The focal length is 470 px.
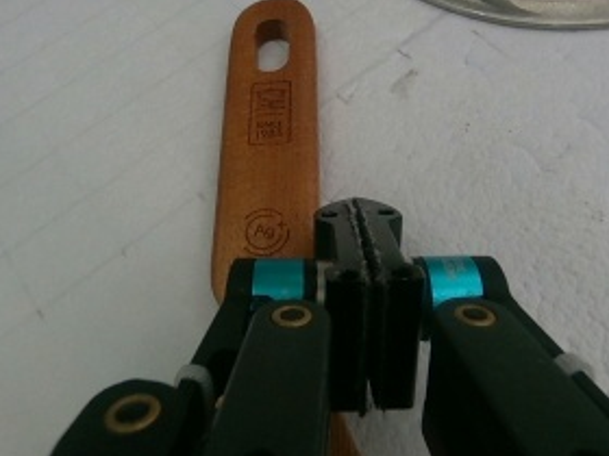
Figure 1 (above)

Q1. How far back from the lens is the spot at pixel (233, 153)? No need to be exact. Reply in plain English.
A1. In this image, the depth of the spot at pixel (233, 153) is roughly 5 in.

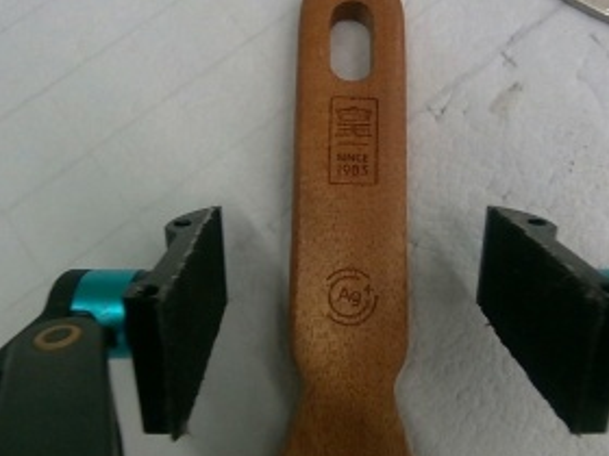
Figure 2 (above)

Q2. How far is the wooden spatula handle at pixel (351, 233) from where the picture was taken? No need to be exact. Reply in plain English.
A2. The wooden spatula handle at pixel (351, 233) appears at a camera distance of 4 in.

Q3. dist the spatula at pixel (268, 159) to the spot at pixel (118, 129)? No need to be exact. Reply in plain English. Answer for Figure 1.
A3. Measured in 3D, the distance from the spatula at pixel (268, 159) to the spot at pixel (118, 129) is 2 in.

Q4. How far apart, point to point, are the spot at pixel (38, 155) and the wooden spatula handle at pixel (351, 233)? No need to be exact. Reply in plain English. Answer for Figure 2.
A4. The real-world distance between the spot at pixel (38, 155) and the wooden spatula handle at pixel (351, 233) is approximately 3 in.

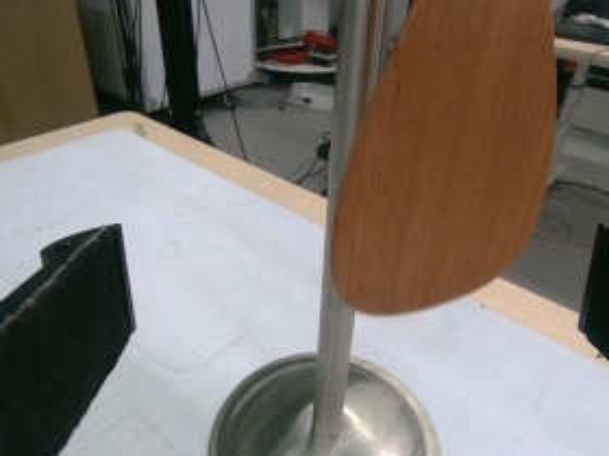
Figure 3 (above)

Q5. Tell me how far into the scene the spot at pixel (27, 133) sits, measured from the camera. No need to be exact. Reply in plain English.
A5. In camera coordinates, the spot at pixel (27, 133) has a depth of 74 in.

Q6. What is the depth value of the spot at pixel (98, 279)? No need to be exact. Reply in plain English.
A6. Measured from the camera, the spot at pixel (98, 279) is 3 in away.

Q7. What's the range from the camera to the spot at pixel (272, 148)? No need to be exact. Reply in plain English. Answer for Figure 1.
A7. The image puts the spot at pixel (272, 148) at a depth of 5 in.

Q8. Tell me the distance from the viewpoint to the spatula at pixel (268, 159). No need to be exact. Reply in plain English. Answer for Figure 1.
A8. The distance from the camera to the spatula at pixel (268, 159) is 5 in.

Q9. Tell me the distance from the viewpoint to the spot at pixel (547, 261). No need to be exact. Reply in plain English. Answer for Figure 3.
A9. Looking through the camera, the spot at pixel (547, 261) is about 60 in away.

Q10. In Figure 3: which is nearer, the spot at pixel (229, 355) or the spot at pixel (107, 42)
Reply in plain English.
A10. The nearer to the camera, of the spot at pixel (229, 355) and the spot at pixel (107, 42), is the spot at pixel (229, 355).

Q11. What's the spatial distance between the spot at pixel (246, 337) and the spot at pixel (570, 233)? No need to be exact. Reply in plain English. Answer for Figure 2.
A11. The vector from the spot at pixel (246, 337) to the spot at pixel (570, 233) has a length of 3 in.

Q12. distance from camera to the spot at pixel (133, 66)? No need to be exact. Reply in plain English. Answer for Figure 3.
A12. The estimated depth of the spot at pixel (133, 66) from the camera is 58 in.

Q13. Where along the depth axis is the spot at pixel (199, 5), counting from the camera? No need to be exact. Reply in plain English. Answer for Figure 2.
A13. From the lens, the spot at pixel (199, 5) is about 5 in away.

